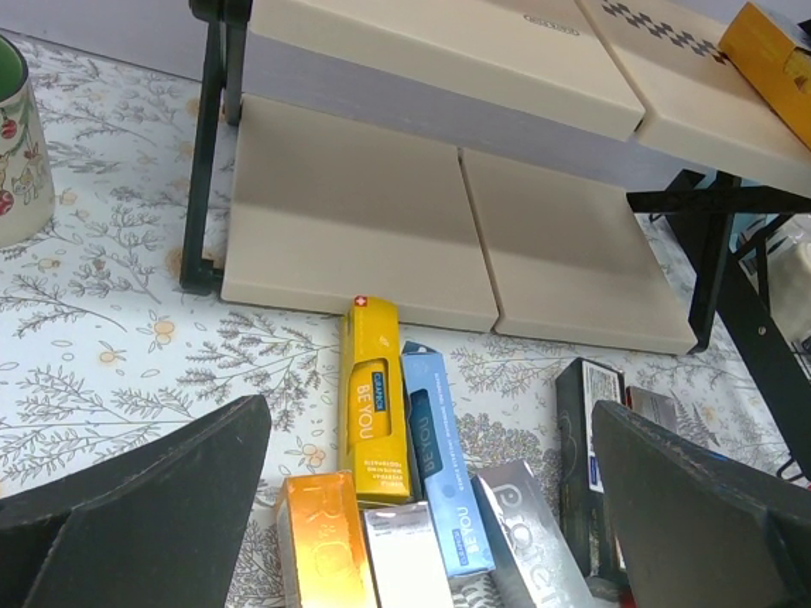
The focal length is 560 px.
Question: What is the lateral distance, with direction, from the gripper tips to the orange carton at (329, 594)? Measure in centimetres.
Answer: 5.4 to the left

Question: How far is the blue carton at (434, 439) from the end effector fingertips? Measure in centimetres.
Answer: 23.5

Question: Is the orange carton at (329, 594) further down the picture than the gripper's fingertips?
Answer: yes

